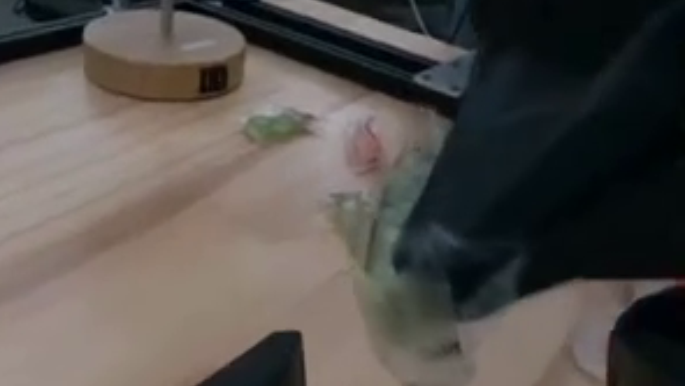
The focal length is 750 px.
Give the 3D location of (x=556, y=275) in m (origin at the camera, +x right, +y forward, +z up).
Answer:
(0.032, 0.110, -0.012)

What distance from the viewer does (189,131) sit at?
59.5cm

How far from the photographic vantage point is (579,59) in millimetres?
134

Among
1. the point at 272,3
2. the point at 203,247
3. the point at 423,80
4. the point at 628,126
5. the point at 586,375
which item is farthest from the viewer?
the point at 272,3

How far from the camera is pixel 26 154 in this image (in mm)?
532

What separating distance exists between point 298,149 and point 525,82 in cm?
46.1

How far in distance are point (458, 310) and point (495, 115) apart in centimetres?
3.9

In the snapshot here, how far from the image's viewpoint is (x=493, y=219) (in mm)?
105

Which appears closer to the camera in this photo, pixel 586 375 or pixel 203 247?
pixel 586 375

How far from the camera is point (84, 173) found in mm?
519

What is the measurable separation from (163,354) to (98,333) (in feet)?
0.120

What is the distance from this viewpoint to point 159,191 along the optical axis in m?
0.509

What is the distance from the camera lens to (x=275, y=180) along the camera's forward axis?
1.775 ft

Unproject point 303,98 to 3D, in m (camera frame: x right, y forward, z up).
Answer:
(-0.034, 0.677, 0.083)

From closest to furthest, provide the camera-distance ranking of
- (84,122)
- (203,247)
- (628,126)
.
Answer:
1. (628,126)
2. (203,247)
3. (84,122)

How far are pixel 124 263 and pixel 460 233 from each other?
0.364 meters

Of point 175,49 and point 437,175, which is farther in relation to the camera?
point 175,49

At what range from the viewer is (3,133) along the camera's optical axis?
555 millimetres

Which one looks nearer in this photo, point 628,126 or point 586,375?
point 628,126

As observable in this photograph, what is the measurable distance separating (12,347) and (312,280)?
0.163 m

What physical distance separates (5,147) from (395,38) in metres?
0.432

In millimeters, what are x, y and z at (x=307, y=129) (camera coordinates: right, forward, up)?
(-28, 621, 52)

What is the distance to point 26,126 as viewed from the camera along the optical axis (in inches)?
22.43
